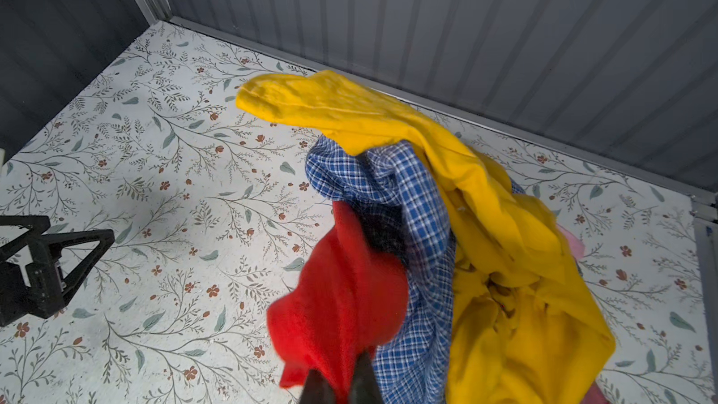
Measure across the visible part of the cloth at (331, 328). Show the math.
Actual size ~ 3.5 cm
Opposite edges: (271, 305), (376, 346)
Size in pixels = sqrt((376 - 271)**2 + (346 - 305)**2) = 113 px
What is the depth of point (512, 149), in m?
0.54
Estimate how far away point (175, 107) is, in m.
0.59
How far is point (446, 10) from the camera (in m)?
0.47
